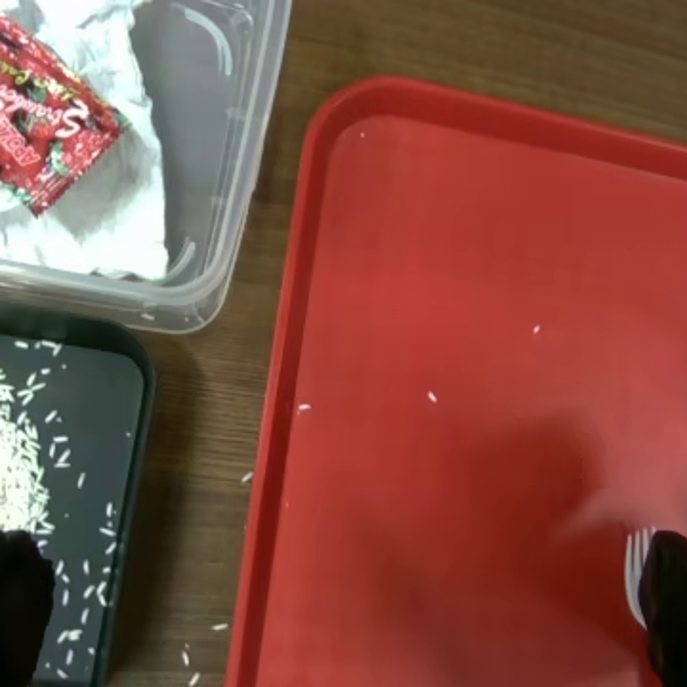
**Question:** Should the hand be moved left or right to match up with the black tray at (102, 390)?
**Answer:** left

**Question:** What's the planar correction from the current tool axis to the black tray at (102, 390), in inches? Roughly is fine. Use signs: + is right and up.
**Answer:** (-4, -3)

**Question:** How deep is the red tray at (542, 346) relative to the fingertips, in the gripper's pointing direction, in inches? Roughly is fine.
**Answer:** 9

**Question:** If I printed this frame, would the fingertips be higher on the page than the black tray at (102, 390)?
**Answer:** no

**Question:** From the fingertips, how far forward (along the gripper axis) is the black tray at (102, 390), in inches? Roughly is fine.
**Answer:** 7

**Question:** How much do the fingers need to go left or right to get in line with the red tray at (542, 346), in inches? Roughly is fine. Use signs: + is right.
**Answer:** 4

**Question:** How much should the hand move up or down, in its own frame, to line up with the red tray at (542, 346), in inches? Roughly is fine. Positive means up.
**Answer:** -3

